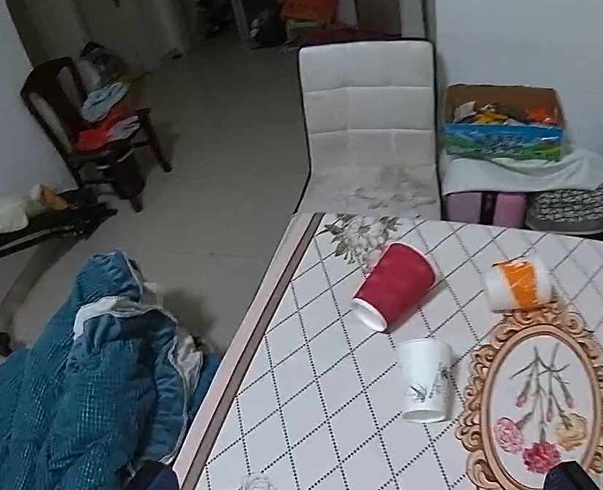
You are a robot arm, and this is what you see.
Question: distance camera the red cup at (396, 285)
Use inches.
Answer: approximately 23.4 inches

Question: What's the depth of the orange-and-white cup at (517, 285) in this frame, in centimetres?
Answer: approximately 54.8 centimetres

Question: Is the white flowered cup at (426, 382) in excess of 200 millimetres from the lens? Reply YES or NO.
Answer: YES

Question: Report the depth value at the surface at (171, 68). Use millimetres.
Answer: approximately 4264 millimetres

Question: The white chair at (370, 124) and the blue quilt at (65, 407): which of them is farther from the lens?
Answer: the white chair

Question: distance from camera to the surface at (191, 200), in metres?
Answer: approximately 2.299 metres

